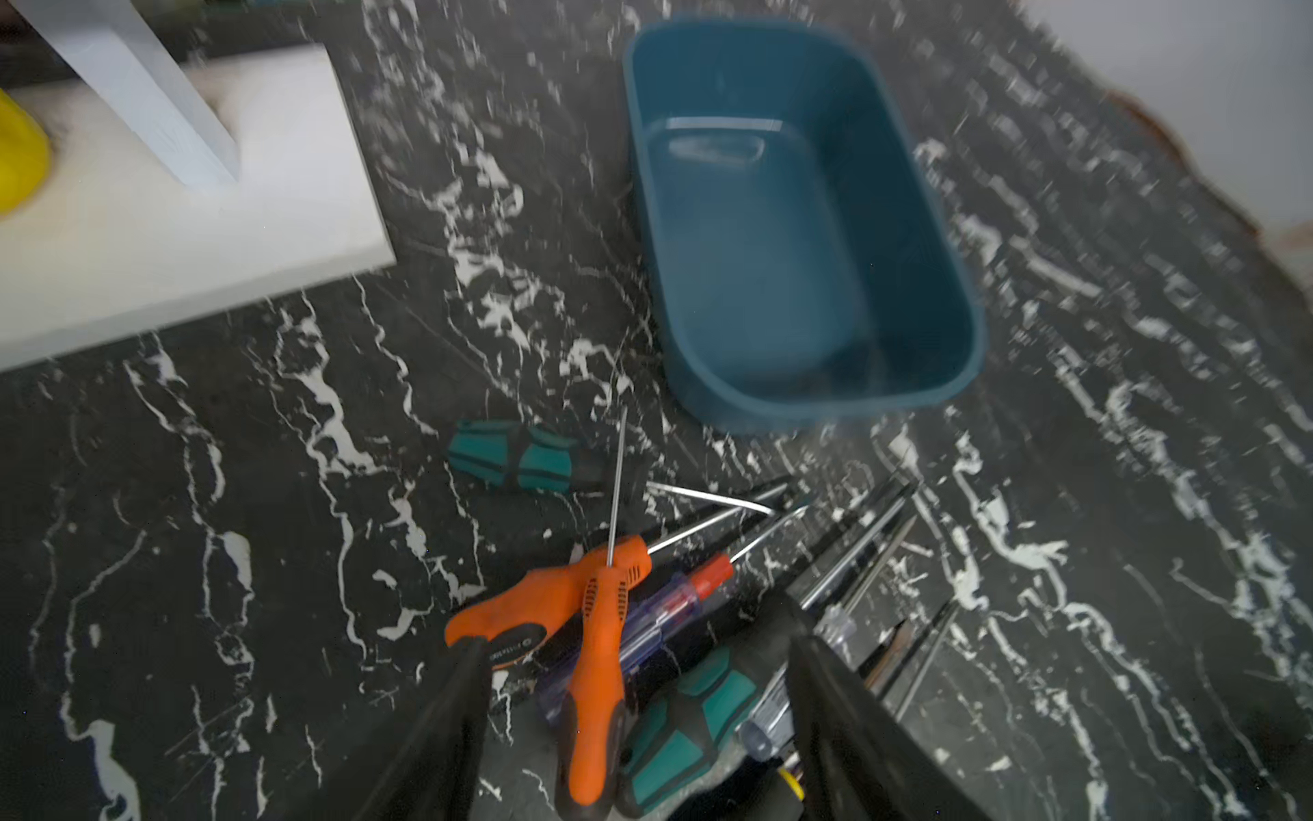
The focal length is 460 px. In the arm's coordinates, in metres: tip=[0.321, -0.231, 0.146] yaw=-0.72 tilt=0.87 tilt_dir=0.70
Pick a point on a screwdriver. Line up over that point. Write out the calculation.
Screwdriver: pixel (522, 617)
Where the gripper would land: (601, 634)
Gap right in the picture ≈ -0.032 m
Gap up in the picture ≈ 0.006 m
Picture right, in the arm's axes = (cos(yaw), sin(yaw)) = (cos(-0.72), sin(-0.72)) = (0.752, -0.659)
Picture up, in the arm's axes = (-sin(yaw), cos(yaw)) = (0.659, 0.752)
Move = gap right · picture right + gap up · picture up = -0.032 · (0.752, -0.659) + 0.006 · (0.659, 0.752) = (-0.020, 0.026) m
Goal = tip + move = (0.321, -0.231) + (-0.020, 0.026) = (0.301, -0.205) m
Length of the move = √((-0.020)² + 0.026²) = 0.033 m
Lined up before the move (within 0.02 m)? 0.033 ≥ 0.02, so no
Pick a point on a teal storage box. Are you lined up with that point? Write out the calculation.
Teal storage box: pixel (818, 309)
Where the gripper would land: (601, 634)
Gap right in the picture ≈ 0.139 m
Gap up in the picture ≈ 0.175 m
Picture right, in the arm's axes = (cos(yaw), sin(yaw)) = (cos(-0.72), sin(-0.72)) = (0.752, -0.659)
Picture up, in the arm's axes = (-sin(yaw), cos(yaw)) = (0.659, 0.752)
Move = gap right · picture right + gap up · picture up = 0.139 · (0.752, -0.659) + 0.175 · (0.659, 0.752) = (0.220, 0.040) m
Goal = tip + move = (0.321, -0.231) + (0.220, 0.040) = (0.541, -0.191) m
Length of the move = √(0.220² + 0.040²) = 0.224 m
Lined up (within 0.02 m)? 0.224 ≥ 0.02, so no
